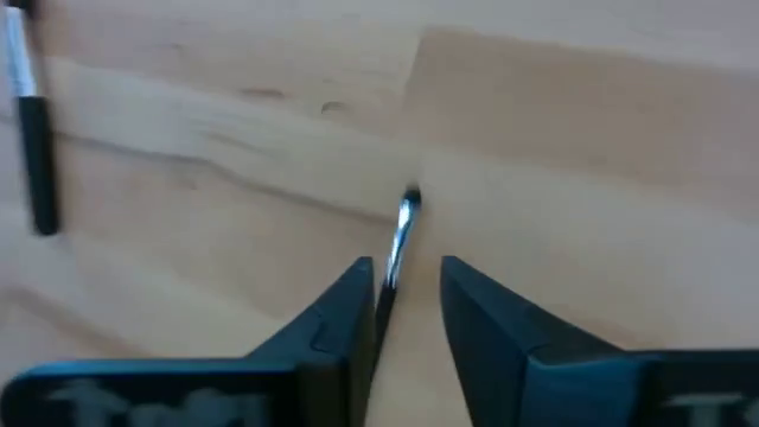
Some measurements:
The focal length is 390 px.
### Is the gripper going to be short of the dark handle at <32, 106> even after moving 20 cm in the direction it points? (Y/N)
N.

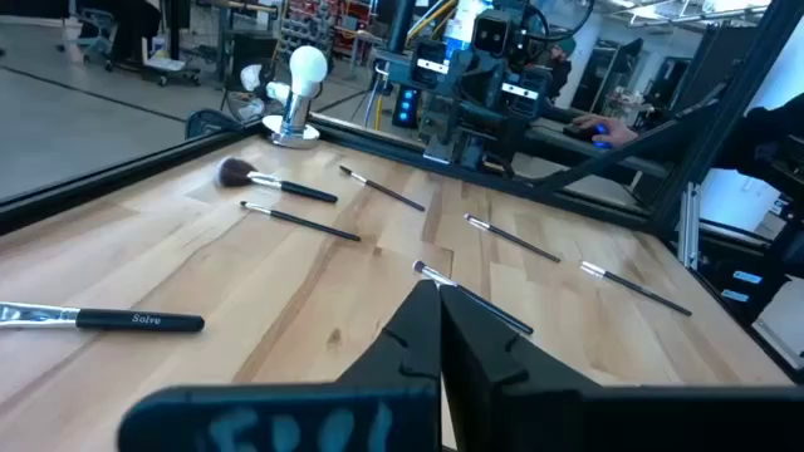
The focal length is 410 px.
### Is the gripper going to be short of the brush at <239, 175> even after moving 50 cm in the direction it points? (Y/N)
N.

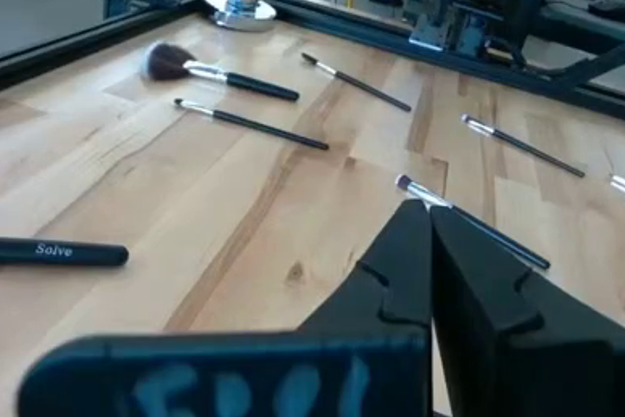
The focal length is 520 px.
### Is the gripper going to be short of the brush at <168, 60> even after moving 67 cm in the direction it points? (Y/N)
N.

